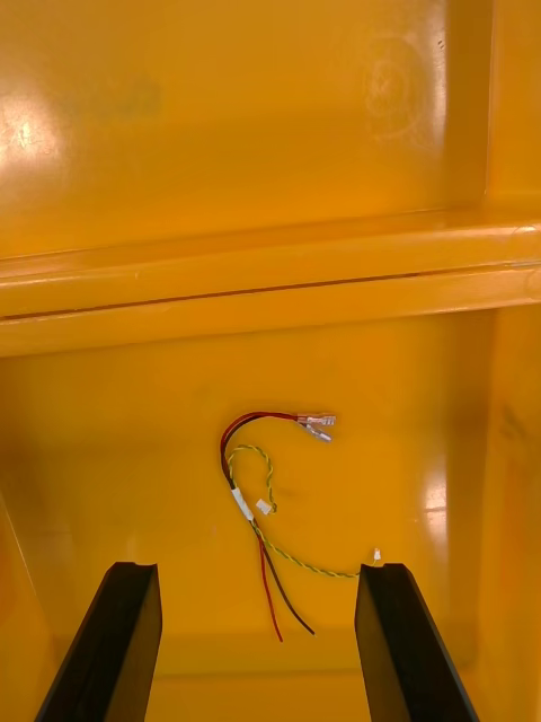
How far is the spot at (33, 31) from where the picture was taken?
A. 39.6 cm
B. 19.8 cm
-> B
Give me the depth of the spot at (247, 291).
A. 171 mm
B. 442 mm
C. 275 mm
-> A
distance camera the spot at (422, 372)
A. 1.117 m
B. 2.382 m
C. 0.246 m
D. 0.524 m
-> C
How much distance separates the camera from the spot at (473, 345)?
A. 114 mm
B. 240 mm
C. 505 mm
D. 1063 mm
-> B
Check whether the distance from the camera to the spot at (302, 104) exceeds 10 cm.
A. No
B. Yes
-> B
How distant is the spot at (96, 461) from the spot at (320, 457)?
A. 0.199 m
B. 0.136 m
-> B
